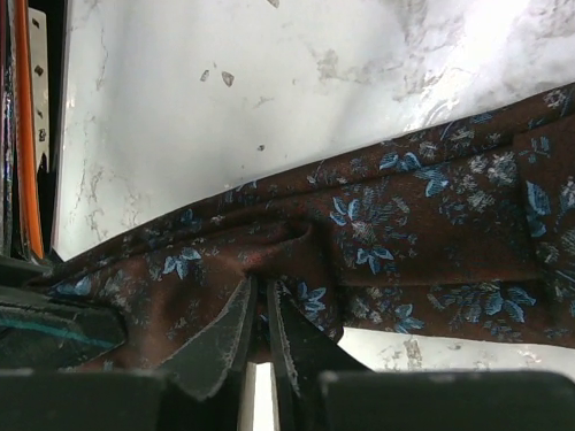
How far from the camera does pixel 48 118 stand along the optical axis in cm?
24.0

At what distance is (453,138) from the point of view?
115 millimetres

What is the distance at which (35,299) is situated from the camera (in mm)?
137

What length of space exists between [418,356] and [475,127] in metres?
0.079

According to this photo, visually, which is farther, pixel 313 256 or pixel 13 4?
pixel 13 4

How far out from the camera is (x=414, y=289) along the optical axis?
0.135 meters

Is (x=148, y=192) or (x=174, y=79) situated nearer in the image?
(x=174, y=79)

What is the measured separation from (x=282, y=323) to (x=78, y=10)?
0.178m

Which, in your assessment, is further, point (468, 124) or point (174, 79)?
point (174, 79)

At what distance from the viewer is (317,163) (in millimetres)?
144

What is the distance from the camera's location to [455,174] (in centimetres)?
11.4

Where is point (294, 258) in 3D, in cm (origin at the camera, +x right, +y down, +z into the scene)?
(0.2, 1.3, 13.9)

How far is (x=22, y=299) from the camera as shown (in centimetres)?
13.4

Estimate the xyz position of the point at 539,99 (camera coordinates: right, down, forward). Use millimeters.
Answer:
(57, -26, 103)

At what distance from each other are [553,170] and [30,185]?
257 millimetres

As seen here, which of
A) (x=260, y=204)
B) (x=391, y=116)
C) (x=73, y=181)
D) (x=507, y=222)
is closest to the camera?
(x=507, y=222)

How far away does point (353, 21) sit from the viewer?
0.419ft

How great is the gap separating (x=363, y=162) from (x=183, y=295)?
7.3 cm

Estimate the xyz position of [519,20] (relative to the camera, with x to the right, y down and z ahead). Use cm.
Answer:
(5.3, -4.5, 10.5)

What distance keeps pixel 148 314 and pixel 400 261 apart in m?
0.084

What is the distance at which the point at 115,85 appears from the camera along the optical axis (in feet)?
0.658

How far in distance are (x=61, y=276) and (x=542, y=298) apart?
0.149 metres

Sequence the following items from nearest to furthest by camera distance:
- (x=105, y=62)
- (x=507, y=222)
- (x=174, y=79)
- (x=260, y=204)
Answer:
(x=507, y=222)
(x=260, y=204)
(x=174, y=79)
(x=105, y=62)
